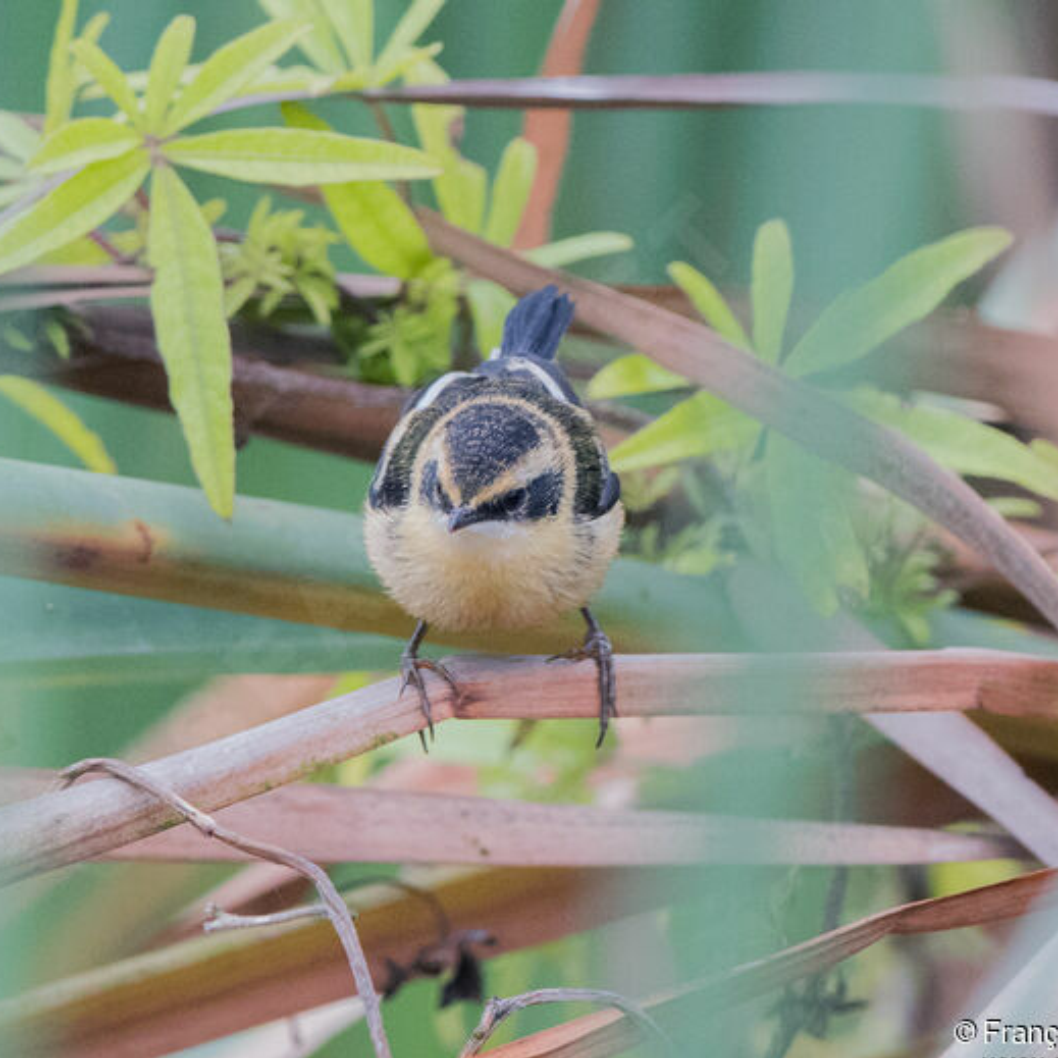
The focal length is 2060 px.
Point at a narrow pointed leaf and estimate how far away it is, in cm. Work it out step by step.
Location: (192, 335)
Edge pixels: (168, 168), (221, 514)
Apparent size = sqrt((221 - 168)^2 + (514 - 168)^2) = 350 px
True size: about 6.3 cm
Distance from the camera = focal length * true size / apparent size = 2060 * 6.3 / 350 = 37.1 cm
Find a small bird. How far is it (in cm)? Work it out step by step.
Location: (498, 502)
Edge pixels: (425, 747), (522, 298)
Apparent size = sqrt((522 - 425)^2 + (747 - 298)^2) = 459 px
True size: about 8.9 cm
Distance from the camera = focal length * true size / apparent size = 2060 * 8.9 / 459 = 39.9 cm
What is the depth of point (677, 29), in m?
0.327
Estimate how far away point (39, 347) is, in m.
0.427
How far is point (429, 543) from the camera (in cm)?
38.6
